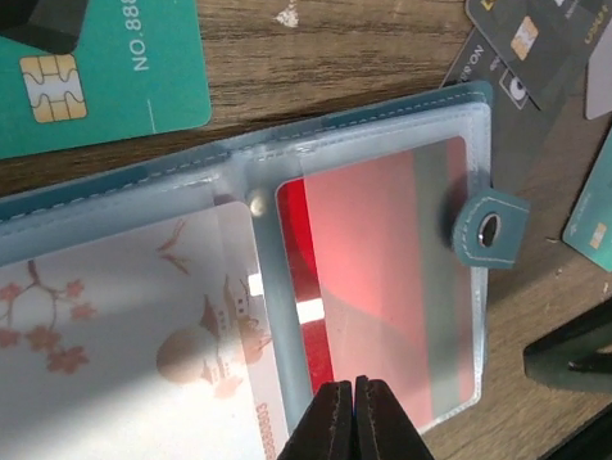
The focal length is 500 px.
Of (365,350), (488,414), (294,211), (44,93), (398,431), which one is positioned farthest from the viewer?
(488,414)

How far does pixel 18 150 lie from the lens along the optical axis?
90 millimetres

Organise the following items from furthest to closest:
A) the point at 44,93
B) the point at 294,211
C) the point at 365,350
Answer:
1. the point at 365,350
2. the point at 294,211
3. the point at 44,93

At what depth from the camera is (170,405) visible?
0.106 meters

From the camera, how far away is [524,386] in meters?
0.212

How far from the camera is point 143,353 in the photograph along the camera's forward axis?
0.100m

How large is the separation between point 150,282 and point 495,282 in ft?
0.419

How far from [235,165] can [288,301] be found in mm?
33

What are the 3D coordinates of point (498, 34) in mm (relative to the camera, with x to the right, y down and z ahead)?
(57, -58, 144)

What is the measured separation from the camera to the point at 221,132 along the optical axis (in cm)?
10.9

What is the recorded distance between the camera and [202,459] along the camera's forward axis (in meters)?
0.114

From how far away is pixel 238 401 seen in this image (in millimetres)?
115

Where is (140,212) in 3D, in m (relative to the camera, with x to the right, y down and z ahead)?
(-0.030, -0.003, 0.094)

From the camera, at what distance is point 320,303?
12.0 centimetres

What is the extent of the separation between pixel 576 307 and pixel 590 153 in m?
0.072

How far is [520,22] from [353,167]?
80mm

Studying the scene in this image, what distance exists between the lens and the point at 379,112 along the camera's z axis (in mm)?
123

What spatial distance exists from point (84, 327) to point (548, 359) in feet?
0.439

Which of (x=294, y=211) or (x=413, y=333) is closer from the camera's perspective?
(x=294, y=211)

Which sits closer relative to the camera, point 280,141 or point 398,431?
point 398,431

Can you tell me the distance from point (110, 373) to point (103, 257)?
23mm

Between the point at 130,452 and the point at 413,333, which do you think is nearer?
the point at 130,452

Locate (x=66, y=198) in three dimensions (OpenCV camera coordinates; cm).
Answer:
(-4.1, -0.5, 9.0)
